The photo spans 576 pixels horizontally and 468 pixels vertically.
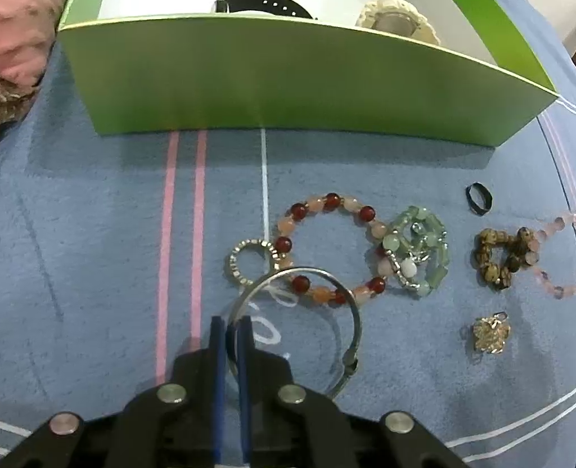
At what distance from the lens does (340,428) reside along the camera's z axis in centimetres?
6.8

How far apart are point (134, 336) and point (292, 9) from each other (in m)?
0.212

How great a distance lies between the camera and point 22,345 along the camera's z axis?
112mm

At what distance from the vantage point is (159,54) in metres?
0.112

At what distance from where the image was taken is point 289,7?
0.192m

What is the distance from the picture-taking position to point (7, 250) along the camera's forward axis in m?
0.122

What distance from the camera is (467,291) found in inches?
7.11

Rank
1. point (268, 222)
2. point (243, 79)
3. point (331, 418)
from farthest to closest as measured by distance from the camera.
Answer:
point (268, 222) → point (243, 79) → point (331, 418)

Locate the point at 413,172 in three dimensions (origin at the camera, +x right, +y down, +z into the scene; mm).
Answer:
(76, -36, 196)

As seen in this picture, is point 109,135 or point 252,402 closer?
point 252,402

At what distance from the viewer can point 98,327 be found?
12.6 centimetres

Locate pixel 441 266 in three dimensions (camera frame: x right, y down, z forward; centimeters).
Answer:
(8.3, 1.7, 17.3)

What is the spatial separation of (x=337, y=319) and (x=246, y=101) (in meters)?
0.109

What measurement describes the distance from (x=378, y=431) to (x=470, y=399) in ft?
0.433

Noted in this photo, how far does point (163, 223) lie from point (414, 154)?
151 mm

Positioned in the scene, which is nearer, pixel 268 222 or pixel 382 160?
pixel 268 222

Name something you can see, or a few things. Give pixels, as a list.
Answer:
- metal bangle (301, 324)

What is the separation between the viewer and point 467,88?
6.16 inches
